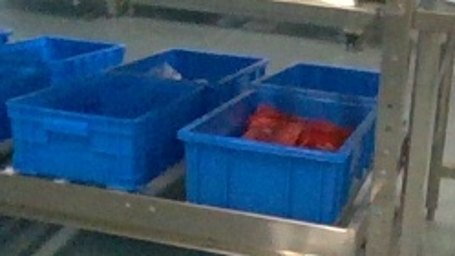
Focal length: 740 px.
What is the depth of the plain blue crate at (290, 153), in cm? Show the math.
Physical span ≈ 39.5 cm
Endpoints: (180, 136), (365, 165)
Span in pixels = √((365 − 180)² + (165 − 136)²) = 187 px
Distance from the camera = focal length × physical span / span in pixels = 740 × 39.5 / 187 = 156.3 cm
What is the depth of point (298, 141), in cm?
181.0
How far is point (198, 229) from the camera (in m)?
1.579
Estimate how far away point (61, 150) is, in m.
1.653
